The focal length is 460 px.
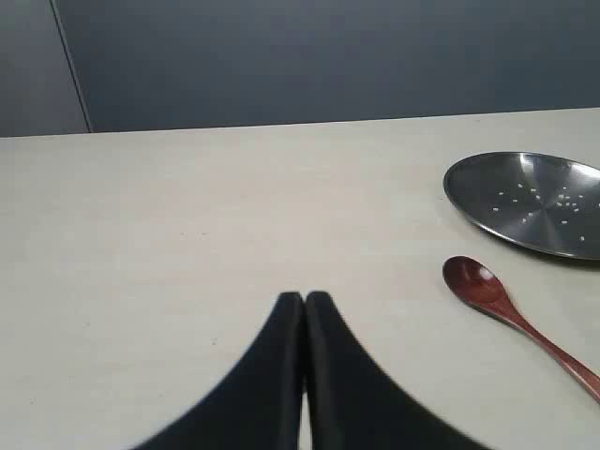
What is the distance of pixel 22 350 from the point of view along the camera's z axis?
33.5 centimetres

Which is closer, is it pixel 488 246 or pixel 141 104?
pixel 488 246

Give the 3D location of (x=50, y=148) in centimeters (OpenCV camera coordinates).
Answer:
(-33.3, -7.5, 62.6)

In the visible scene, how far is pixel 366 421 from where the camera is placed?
0.064m

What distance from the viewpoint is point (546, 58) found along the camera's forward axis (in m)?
0.912

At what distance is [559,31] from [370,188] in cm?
63.1

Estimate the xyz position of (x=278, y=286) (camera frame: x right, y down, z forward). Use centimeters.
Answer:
(-1.6, 6.9, 38.6)

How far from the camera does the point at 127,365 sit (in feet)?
1.056

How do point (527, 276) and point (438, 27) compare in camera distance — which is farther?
point (438, 27)

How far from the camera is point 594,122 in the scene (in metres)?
0.674

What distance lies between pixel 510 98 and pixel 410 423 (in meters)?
1.007

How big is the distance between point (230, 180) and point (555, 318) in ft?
1.161

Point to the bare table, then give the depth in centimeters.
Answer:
(141,235), 45.2 centimeters

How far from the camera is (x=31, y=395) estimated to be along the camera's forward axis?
30.3cm

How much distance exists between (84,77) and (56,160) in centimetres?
31.2

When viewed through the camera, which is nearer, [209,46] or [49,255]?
[49,255]

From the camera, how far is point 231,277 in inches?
15.59

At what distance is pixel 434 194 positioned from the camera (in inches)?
20.02
